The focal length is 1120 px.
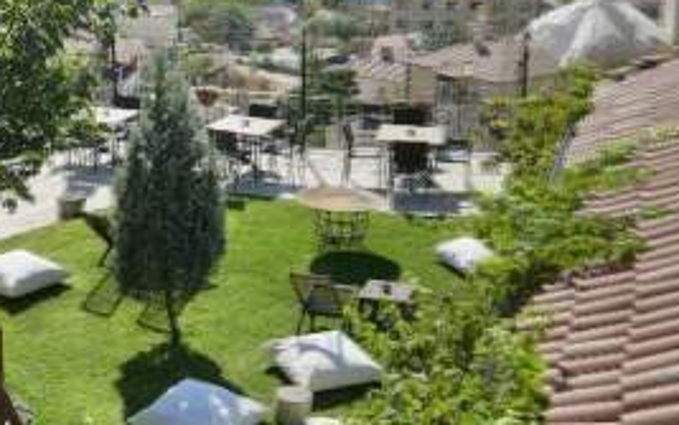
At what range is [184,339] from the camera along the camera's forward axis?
651 inches

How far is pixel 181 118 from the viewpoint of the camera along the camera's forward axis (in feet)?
54.7

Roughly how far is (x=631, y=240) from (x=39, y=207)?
59.6 feet

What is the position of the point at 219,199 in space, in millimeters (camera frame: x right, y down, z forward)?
(-1787, -185, 16760)

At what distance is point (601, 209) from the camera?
697cm

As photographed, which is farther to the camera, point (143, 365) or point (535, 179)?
point (143, 365)

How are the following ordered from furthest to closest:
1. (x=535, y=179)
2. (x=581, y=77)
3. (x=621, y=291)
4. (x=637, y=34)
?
(x=637, y=34) > (x=581, y=77) > (x=535, y=179) > (x=621, y=291)

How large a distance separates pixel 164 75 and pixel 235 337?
4.07 m

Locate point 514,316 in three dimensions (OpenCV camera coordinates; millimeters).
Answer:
(888, 529, 6110)

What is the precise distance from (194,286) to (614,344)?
38.7 feet

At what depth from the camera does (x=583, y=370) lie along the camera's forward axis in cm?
510

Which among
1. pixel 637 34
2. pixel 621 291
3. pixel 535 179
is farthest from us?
pixel 637 34

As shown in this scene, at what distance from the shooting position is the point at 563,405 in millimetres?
4813

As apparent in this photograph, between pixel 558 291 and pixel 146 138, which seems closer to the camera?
pixel 558 291

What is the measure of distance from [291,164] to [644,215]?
20054 millimetres

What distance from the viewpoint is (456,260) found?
62.6ft

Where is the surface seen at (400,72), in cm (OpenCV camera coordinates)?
(230, -540, 4376)

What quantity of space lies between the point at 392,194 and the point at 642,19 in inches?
502

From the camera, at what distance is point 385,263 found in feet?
66.0

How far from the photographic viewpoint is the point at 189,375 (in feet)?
50.5

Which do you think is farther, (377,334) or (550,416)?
(377,334)

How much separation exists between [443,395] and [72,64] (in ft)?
18.0

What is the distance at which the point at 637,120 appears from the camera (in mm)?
8602
